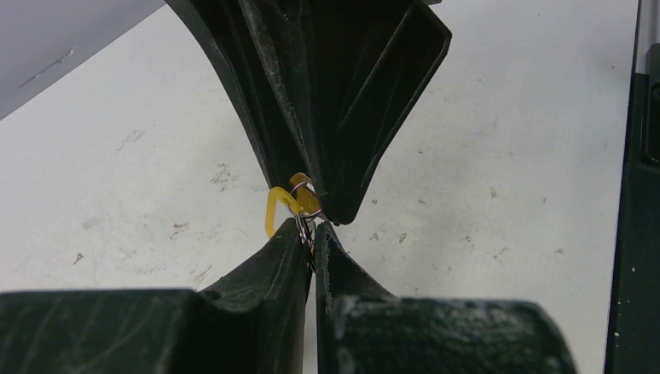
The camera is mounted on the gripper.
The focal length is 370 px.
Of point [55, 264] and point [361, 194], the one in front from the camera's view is point [361, 194].
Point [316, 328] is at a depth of 4.3 centimeters.
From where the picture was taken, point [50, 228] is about 36.2 centimeters away.
